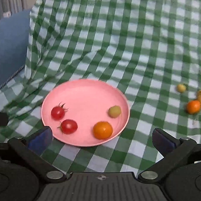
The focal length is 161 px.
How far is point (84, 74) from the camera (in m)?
0.496
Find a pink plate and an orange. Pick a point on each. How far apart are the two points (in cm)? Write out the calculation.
Pink plate: pixel (83, 95), depth ≈ 41.4 cm
Orange: pixel (102, 130), depth ≈ 30.8 cm
Offset in the image plane ≈ 8.3 cm
Depth offset = 41.4 - 30.8 = 10.6 cm
Total distance = √(offset in the image plane² + depth offset²) = √(8.3² + 10.6²) = 13.5 cm
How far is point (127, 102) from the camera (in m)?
0.373
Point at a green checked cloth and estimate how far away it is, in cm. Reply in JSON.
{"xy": [147, 33], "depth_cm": 56.1}
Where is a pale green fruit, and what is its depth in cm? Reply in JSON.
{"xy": [115, 111], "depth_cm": 36.1}
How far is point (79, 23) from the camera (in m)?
0.605
